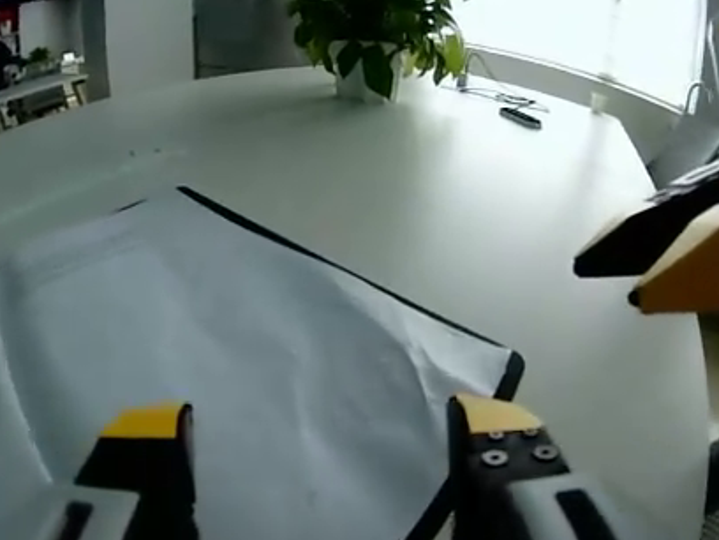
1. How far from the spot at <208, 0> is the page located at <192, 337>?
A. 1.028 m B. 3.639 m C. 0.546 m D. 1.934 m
B
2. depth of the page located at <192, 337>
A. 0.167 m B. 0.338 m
A
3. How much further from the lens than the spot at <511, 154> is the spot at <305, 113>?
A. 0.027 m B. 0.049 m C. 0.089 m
C
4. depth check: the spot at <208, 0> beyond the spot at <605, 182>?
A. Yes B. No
A
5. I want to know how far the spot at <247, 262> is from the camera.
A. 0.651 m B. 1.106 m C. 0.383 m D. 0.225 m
D
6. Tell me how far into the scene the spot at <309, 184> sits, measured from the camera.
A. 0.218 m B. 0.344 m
B
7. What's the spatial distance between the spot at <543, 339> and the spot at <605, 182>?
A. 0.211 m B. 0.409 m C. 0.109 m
B
